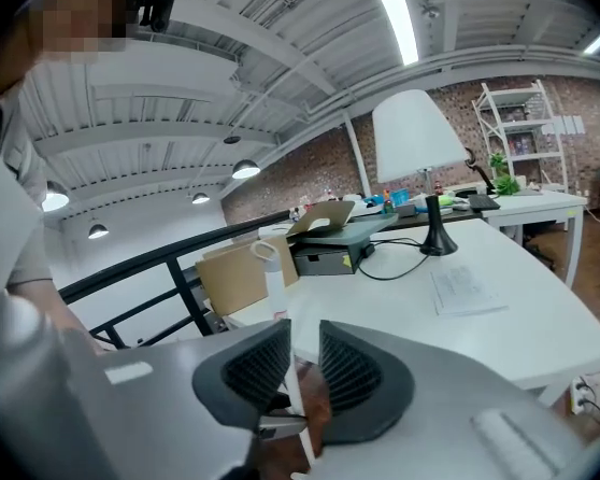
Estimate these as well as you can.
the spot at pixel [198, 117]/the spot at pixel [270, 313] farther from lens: spot at pixel [198, 117]
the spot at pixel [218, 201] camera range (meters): 6.0
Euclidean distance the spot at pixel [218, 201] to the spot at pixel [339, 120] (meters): 5.3
